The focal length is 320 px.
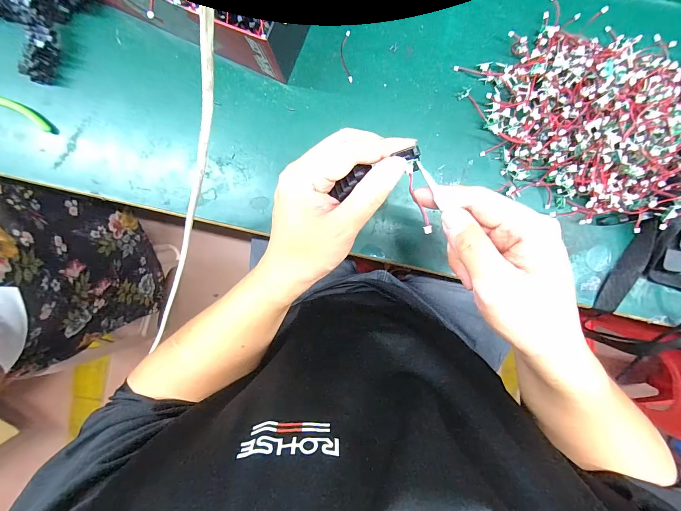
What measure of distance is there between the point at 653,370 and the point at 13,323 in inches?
69.59

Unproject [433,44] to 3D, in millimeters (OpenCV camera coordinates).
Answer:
(104, -236, 354)

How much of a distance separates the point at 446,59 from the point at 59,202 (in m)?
0.80

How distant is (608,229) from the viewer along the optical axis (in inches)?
14.29

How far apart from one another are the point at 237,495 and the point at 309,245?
0.511 feet

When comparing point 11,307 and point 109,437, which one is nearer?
point 109,437

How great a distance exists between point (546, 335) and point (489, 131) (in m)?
0.24

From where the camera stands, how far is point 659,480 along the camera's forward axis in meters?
0.26

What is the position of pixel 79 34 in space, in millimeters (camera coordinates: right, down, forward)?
(-297, -251, 361)

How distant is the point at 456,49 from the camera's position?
0.35 m

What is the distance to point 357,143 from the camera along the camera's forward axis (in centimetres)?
23.5

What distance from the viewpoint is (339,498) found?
6.58 inches

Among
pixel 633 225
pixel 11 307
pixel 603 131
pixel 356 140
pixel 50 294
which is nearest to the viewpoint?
pixel 356 140

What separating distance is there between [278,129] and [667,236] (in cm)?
43.7

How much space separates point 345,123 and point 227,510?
35.7 centimetres

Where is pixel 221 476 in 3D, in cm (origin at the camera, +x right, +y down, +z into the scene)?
(-6.9, 12.7, 18.2)

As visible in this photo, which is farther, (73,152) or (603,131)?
(73,152)

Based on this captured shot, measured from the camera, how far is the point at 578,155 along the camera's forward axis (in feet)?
1.07

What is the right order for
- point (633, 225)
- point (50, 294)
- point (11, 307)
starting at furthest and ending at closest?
point (50, 294), point (11, 307), point (633, 225)

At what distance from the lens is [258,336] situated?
293mm

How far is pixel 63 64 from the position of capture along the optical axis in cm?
36.2

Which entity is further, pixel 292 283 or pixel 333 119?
pixel 333 119

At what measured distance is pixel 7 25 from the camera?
1.194ft
